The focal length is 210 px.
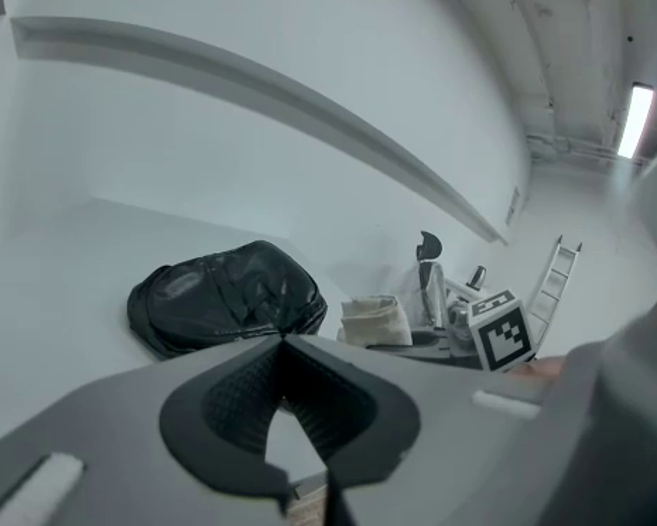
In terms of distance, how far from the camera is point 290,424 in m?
0.267

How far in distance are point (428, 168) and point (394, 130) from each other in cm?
44.1

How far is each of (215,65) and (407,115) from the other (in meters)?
1.071

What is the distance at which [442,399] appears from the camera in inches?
2.12

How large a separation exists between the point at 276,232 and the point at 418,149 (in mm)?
1038

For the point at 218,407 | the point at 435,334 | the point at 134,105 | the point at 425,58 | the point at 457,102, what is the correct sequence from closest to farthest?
the point at 218,407
the point at 435,334
the point at 134,105
the point at 425,58
the point at 457,102

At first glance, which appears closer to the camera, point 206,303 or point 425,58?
point 206,303

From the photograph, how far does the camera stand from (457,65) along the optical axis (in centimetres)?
116.4

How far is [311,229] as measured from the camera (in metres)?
1.238

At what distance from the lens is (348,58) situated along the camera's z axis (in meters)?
0.763

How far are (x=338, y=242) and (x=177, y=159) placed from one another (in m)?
1.034

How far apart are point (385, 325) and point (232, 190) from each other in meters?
0.925

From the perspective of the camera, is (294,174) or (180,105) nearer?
(180,105)

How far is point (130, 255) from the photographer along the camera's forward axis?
408 mm

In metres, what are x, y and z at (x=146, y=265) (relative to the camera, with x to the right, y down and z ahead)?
(-0.443, 0.018, 0.410)

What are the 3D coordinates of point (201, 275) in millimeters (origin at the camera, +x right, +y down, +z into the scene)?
(-246, 29, 372)

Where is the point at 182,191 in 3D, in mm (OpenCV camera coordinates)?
(-649, -314, 781)

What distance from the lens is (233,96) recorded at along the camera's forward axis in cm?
71.3

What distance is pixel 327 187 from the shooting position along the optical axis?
116.7cm

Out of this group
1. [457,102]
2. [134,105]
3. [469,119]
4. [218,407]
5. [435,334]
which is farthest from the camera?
[469,119]

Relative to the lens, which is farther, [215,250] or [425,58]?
[425,58]

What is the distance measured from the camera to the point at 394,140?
1.103 meters

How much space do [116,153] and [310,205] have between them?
0.999 meters
